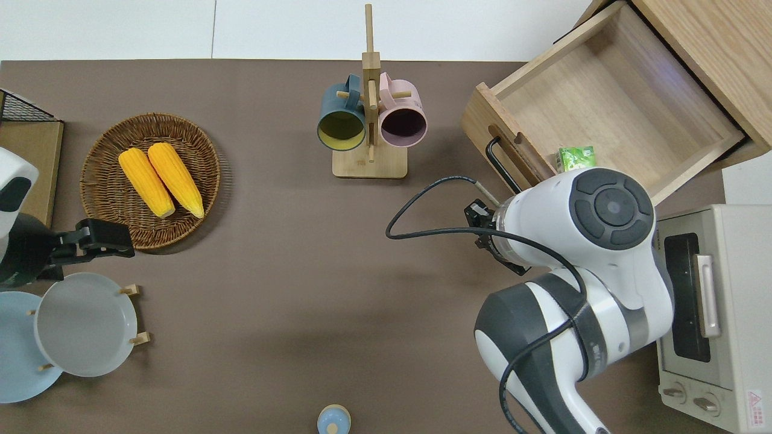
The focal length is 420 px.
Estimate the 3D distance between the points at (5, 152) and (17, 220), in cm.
6.5
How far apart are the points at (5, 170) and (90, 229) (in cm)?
10.0
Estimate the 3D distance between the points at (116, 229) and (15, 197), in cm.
12.4
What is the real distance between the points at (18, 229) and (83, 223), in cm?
5.6
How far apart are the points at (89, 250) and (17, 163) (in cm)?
13.9
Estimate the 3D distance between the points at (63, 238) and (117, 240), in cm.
4.7
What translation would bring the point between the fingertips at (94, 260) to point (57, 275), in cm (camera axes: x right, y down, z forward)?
-3.9, 1.7, -0.9
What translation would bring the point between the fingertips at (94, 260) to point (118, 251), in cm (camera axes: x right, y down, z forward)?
5.6, -1.5, -4.0
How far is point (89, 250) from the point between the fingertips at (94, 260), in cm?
7.7
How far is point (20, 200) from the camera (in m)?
0.354
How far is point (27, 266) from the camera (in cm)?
38.5
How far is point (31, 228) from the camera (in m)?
0.390
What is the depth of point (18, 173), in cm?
34.3
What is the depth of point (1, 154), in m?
0.346
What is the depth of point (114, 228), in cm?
45.9
